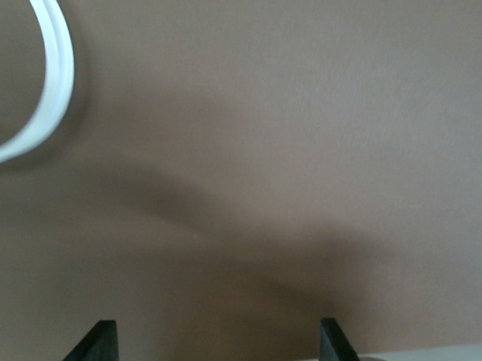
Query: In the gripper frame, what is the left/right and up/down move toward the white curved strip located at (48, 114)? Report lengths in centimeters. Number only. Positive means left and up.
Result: [12.4, 11.3]
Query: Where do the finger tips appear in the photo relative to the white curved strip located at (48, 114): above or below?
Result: below
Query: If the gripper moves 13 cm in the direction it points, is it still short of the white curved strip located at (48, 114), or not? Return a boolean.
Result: false
